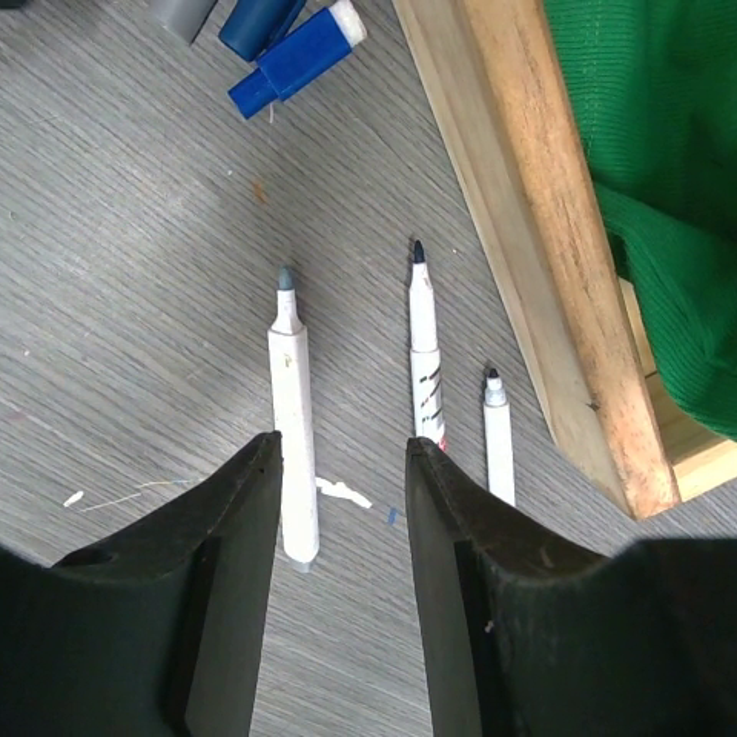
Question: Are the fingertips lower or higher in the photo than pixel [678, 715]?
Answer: higher

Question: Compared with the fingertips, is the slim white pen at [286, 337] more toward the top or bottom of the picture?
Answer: top

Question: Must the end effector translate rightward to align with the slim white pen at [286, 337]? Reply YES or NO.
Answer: NO

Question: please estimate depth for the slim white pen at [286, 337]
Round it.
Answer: 19 cm

